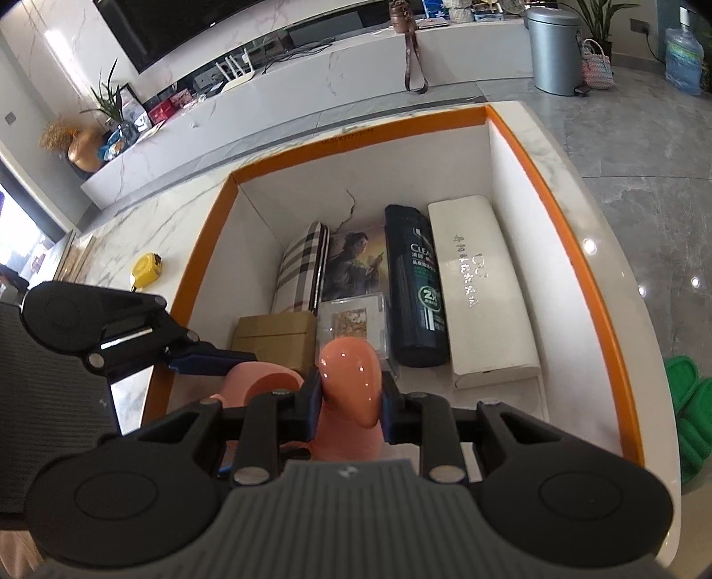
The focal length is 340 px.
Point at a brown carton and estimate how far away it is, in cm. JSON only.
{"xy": [274, 339], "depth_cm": 21.7}
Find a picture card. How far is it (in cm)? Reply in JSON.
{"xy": [356, 263], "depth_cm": 27.5}
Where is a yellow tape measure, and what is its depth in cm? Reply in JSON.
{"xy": [146, 270], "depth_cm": 41.3}
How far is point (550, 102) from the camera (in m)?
1.060
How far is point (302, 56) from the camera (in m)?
1.360
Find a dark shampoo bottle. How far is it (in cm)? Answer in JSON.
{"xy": [416, 285], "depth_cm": 23.4}
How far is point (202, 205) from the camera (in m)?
0.496
